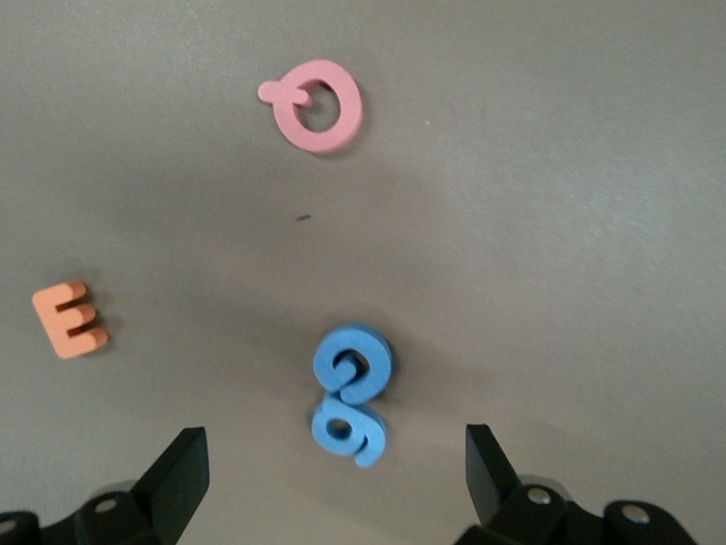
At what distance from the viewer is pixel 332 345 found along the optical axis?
0.180 m

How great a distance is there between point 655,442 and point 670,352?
41 millimetres

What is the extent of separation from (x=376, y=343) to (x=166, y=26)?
14.9cm

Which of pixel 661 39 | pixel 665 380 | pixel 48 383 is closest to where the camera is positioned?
pixel 661 39

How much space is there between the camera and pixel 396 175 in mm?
173

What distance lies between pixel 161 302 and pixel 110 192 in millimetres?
51

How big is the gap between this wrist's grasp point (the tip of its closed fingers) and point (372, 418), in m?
0.026

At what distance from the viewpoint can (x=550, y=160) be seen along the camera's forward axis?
0.548ft

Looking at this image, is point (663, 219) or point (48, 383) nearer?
point (663, 219)

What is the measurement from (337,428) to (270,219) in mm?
95

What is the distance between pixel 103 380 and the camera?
0.661 feet

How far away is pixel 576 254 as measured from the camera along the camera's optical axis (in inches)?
6.81

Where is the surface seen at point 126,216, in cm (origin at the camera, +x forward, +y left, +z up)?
(18.5, 10.1, 2.5)

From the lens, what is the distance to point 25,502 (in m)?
0.218

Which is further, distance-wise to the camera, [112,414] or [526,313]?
[112,414]

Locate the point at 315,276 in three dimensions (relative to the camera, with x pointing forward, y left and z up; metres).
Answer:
(0.183, 0.021, -0.001)

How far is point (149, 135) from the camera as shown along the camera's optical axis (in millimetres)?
178

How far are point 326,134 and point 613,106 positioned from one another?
4.22 inches

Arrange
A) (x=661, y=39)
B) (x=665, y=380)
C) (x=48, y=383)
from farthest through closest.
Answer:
(x=48, y=383), (x=665, y=380), (x=661, y=39)

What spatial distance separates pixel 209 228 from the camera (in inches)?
7.21

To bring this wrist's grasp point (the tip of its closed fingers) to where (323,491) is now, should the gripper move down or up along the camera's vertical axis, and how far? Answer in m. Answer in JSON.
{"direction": "down", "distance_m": 0.041}

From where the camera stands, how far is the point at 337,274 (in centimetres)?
18.2

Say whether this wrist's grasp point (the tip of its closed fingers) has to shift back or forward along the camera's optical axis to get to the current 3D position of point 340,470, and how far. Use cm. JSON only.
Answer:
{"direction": "forward", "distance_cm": 3.7}

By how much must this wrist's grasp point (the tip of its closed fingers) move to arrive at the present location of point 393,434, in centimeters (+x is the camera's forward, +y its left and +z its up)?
(3.1, -2.3, -1.1)

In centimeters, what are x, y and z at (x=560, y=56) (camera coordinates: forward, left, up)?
(16.0, -7.2, 8.0)

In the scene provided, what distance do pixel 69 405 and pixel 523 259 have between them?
8.51 inches
